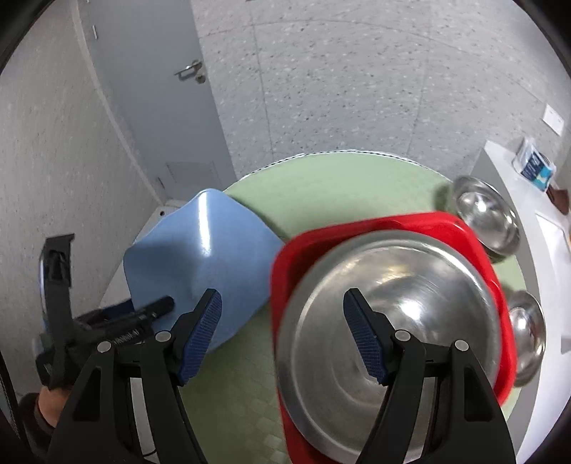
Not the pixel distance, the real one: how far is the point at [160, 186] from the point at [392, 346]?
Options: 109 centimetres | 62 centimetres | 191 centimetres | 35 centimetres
191 centimetres
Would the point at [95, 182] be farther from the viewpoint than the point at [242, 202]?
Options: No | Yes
Yes
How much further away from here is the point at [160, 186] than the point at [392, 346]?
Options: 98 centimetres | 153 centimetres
153 centimetres
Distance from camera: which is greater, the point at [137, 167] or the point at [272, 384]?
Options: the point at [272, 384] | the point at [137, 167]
the point at [137, 167]
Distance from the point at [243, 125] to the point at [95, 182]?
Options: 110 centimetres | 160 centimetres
110 centimetres
